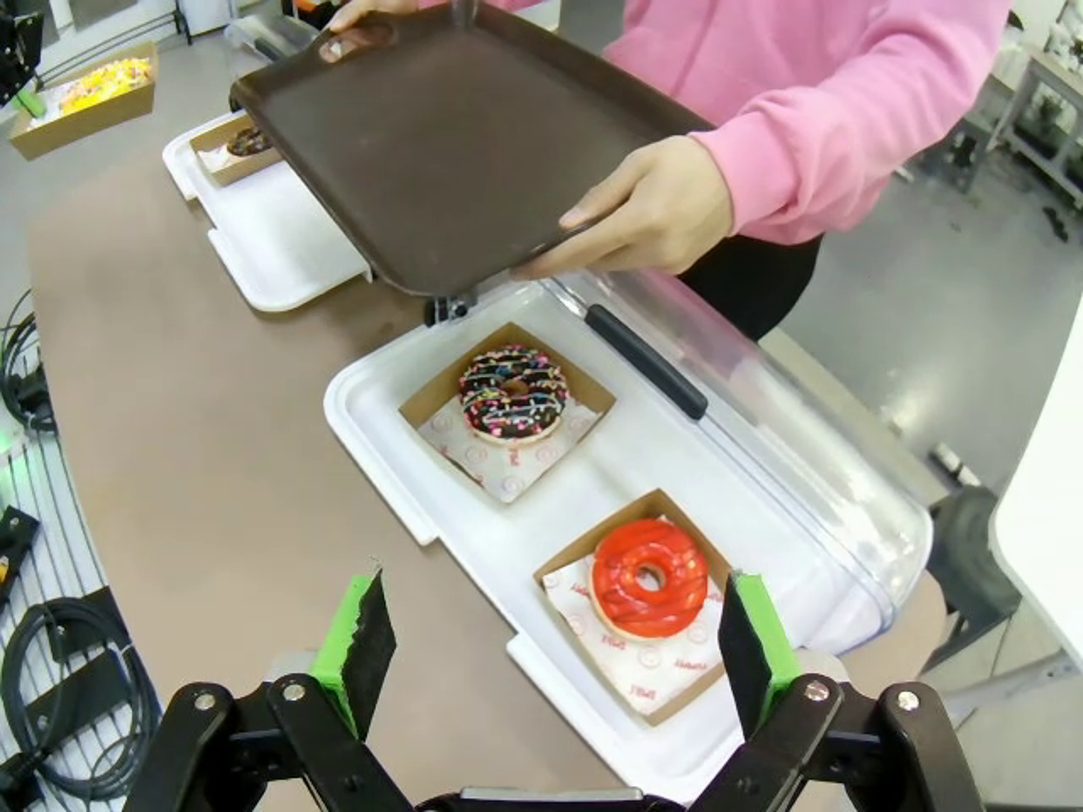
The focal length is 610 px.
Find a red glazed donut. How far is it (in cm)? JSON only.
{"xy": [648, 545], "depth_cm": 45.2}
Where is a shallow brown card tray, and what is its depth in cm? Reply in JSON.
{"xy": [449, 139], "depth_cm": 47.1}
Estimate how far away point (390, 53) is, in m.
0.54
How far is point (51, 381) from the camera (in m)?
0.53
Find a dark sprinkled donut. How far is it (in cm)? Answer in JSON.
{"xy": [513, 389], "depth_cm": 52.1}
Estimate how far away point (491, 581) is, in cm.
45.8
